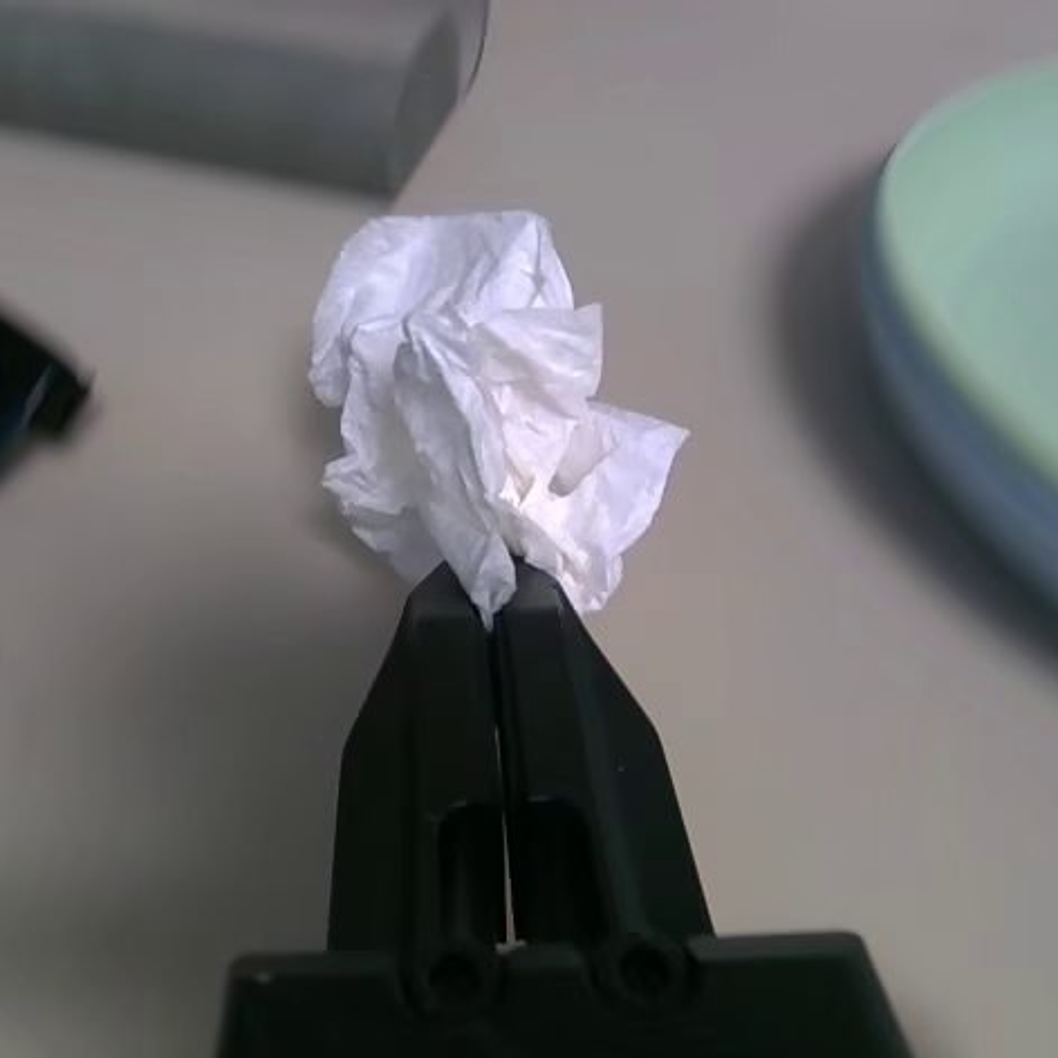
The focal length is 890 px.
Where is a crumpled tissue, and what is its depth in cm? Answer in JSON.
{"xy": [480, 404], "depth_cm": 11.4}
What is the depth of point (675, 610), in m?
0.147
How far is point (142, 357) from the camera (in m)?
0.186
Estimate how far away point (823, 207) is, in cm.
22.3
